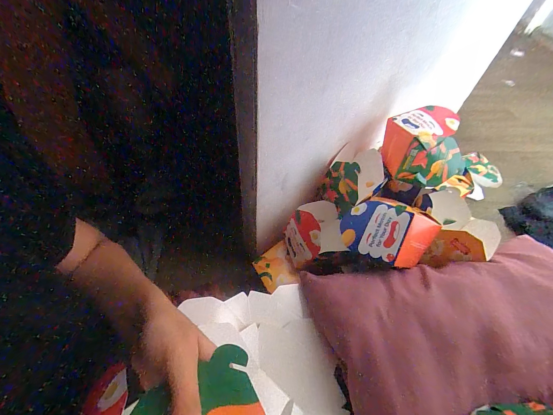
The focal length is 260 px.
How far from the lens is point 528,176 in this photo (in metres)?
0.959

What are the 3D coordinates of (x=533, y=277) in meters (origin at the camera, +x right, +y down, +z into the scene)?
(0.401, 0.109, 0.407)

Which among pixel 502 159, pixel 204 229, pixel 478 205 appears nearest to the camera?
pixel 204 229

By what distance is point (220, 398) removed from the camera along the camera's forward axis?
17.6 cm

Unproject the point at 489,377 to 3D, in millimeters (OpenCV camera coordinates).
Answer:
(269, 214, 328)

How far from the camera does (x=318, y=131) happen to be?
0.441 meters

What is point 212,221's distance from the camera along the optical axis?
500 millimetres

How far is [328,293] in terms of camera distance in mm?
415

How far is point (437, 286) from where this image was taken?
379mm

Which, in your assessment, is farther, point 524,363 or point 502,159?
point 502,159

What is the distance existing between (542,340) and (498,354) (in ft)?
0.211

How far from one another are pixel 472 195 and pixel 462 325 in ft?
2.018

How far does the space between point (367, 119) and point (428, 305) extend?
1.191 feet

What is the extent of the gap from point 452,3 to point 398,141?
0.239 metres

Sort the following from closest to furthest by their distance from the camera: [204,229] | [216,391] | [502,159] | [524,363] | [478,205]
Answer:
[216,391], [524,363], [204,229], [478,205], [502,159]

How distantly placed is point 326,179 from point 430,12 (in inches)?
12.72

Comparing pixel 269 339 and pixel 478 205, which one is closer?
pixel 269 339

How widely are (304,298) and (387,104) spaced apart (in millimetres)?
439

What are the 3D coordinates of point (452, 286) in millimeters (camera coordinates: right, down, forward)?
(254, 114, 375)

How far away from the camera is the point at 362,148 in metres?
0.577

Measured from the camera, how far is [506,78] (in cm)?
140.2

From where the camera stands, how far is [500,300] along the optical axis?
365 mm

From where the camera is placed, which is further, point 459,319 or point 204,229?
point 204,229
